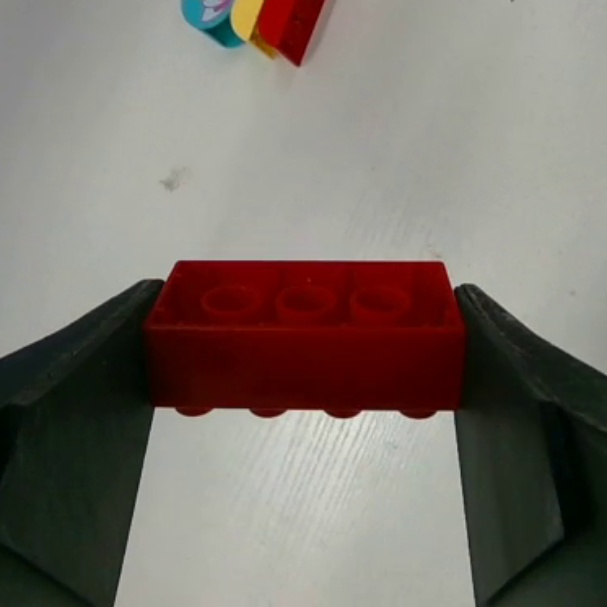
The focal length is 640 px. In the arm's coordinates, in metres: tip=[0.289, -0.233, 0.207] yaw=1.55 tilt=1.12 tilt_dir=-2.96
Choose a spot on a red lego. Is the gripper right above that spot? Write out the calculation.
Red lego: at (267, 339)
Where the gripper would land: (300, 299)
Offset right in the picture: about 0.004 m
Offset up in the picture: about -0.010 m
Picture right, in the arm's axes = (cos(yaw), sin(yaw)) = (cos(1.55), sin(1.55)) = (0.021, 1.000)
Picture up, in the arm's axes = (-sin(yaw), cos(yaw)) = (-1.000, 0.021)
Move = offset right * picture right + offset up * picture up = 0.004 * (0.021, 1.000) + (-0.010) * (-1.000, 0.021) = (0.010, 0.004) m
Goal = tip + move = (0.289, -0.233) + (0.010, 0.004) = (0.299, -0.229) m
Length of the move = sqrt(0.010^2 + 0.004^2) = 0.011 m
Lined up (within 0.02 m)? 0.011 < 0.02, so yes
